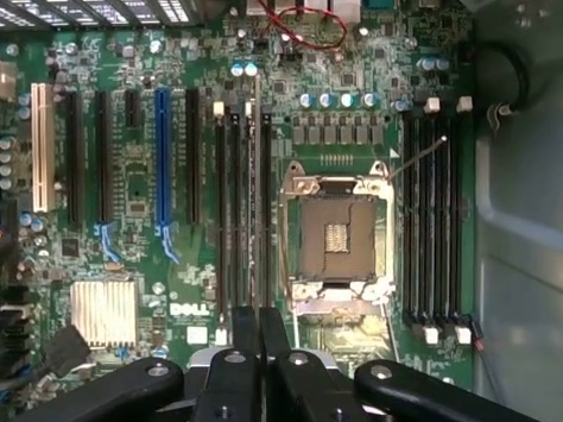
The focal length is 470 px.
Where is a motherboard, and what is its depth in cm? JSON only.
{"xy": [194, 174], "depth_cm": 31.1}
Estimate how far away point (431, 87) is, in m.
0.311
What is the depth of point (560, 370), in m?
0.231
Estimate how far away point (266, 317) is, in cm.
12.9
